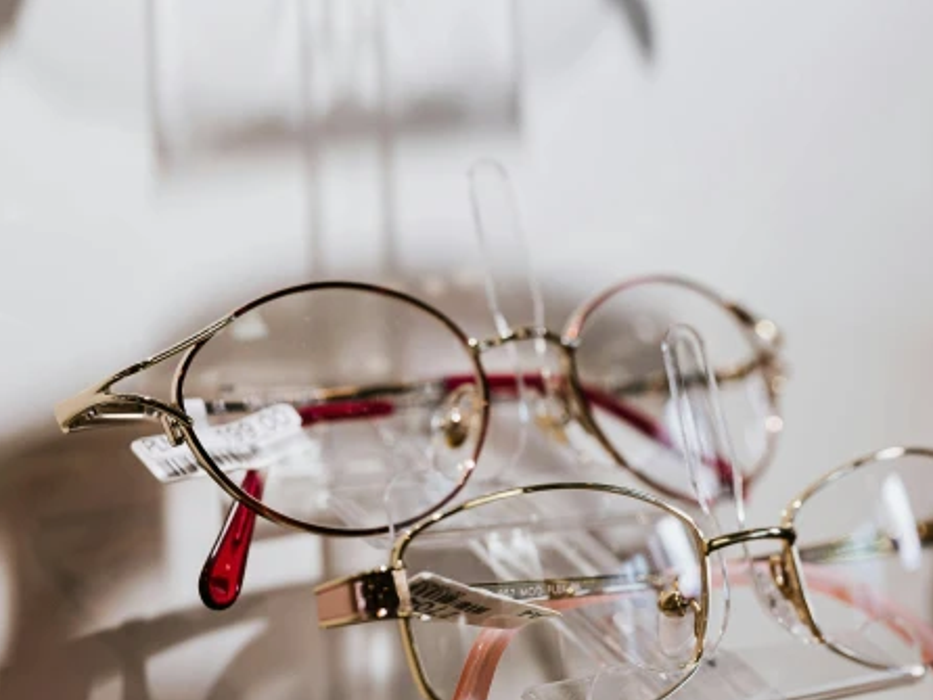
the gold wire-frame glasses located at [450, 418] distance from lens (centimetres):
32.0
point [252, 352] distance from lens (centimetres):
30.3
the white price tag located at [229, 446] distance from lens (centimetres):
29.8
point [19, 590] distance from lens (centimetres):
31.1
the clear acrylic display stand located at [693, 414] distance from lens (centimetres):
33.3
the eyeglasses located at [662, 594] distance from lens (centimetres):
30.5
